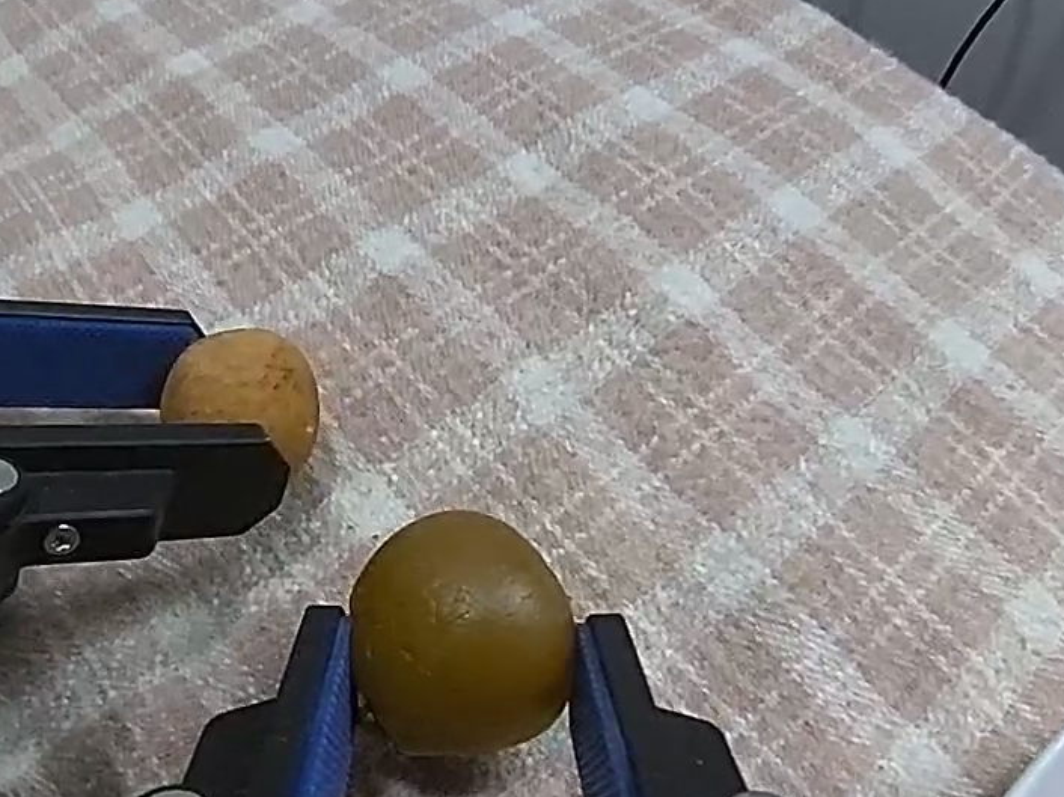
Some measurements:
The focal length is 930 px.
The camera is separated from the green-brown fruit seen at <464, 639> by 11.1 centimetres.
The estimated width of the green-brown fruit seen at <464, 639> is 2.9 centimetres.
